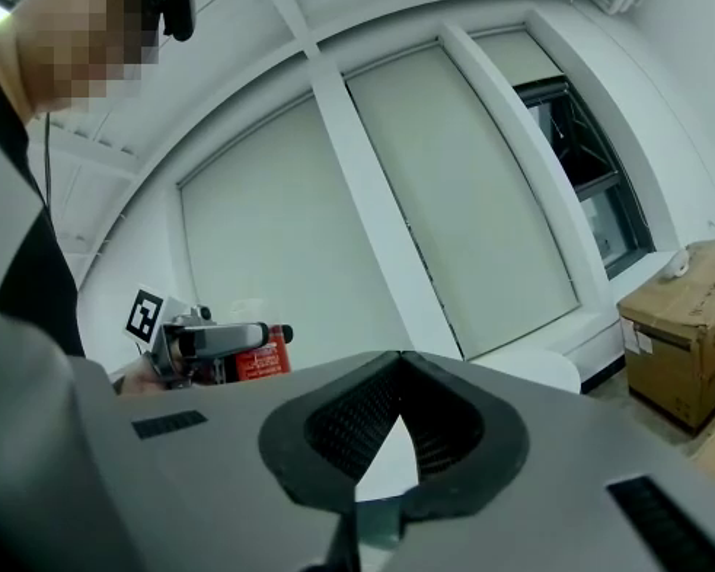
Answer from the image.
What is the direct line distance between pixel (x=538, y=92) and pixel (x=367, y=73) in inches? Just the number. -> 50.5
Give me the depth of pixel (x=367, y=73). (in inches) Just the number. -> 45.9
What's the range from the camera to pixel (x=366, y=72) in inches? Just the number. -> 45.9
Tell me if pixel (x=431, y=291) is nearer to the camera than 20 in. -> No
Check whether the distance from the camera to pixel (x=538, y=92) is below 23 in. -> No
